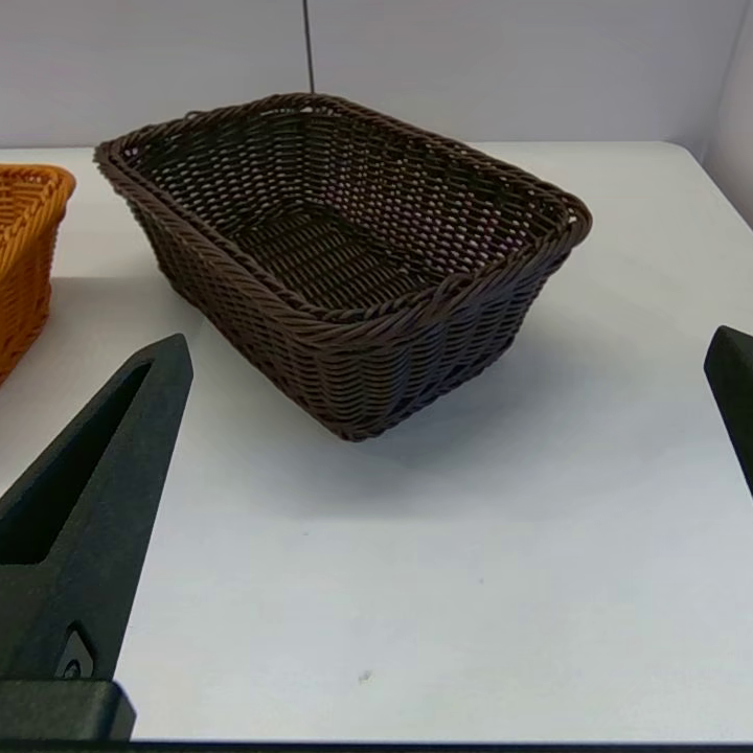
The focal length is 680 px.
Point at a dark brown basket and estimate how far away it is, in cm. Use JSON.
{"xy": [363, 247], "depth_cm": 52.4}
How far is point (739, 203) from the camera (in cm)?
62.9
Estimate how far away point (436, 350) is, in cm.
35.5
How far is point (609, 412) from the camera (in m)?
0.400
